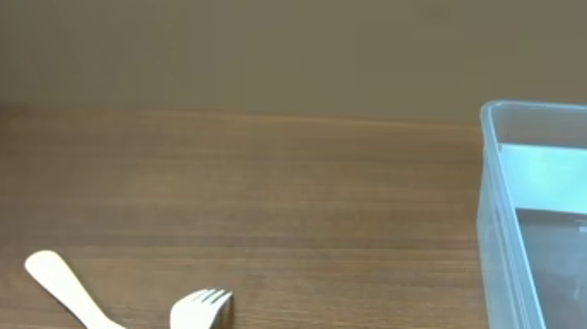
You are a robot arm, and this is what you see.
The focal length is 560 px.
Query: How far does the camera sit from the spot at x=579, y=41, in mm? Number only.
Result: 535
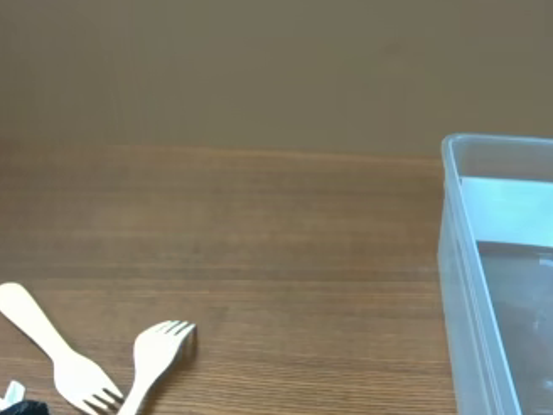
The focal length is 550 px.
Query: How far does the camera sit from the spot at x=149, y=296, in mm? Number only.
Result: 398
